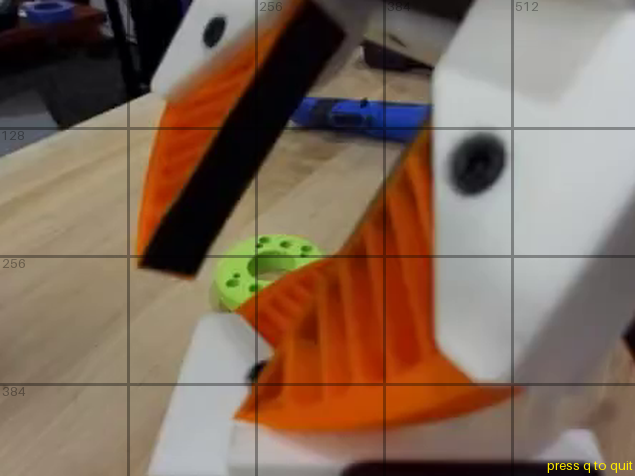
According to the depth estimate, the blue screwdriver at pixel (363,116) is six hundred fourteen millimetres from the camera.
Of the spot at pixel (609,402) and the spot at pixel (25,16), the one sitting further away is the spot at pixel (25,16).
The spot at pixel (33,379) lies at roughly three hundred sixty-one millimetres from the camera.
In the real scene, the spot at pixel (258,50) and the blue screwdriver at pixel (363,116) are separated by five hundred four millimetres, point to point.
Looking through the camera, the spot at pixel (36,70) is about three thousand one hundred ninety-five millimetres away.
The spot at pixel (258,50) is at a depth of one hundred twenty-five millimetres.
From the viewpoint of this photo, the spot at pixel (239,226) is four hundred ninety-eight millimetres away.
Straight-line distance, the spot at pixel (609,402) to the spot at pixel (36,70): three thousand five hundred seventy-three millimetres.
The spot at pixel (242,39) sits one hundred twenty-six millimetres from the camera.
